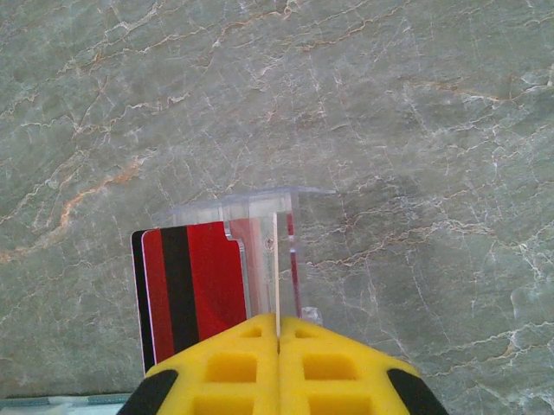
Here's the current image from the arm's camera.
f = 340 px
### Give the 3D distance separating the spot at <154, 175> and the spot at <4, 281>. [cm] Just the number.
17.0

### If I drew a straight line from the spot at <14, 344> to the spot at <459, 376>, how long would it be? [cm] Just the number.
32.5

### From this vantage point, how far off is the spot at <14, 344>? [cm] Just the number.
27.3

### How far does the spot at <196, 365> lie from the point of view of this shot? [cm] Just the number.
6.6

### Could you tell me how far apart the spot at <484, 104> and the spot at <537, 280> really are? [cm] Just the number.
9.0

